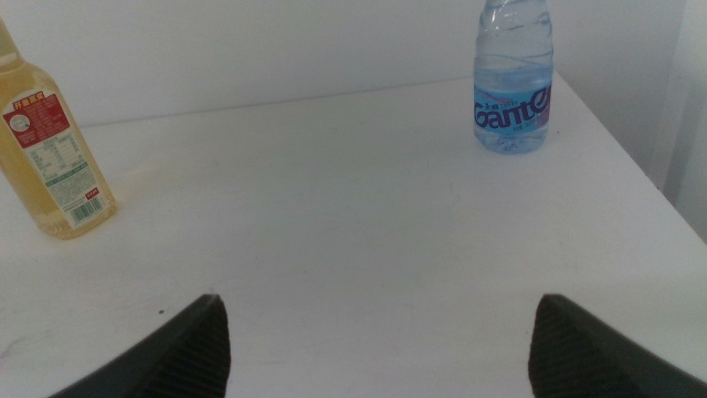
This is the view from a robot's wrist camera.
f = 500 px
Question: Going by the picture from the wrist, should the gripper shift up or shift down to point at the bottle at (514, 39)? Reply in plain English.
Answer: Move up in the image.

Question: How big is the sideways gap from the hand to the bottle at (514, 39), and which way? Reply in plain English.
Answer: It's 122 mm to the right.

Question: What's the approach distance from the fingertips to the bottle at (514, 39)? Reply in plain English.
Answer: About 324 mm along the axis.

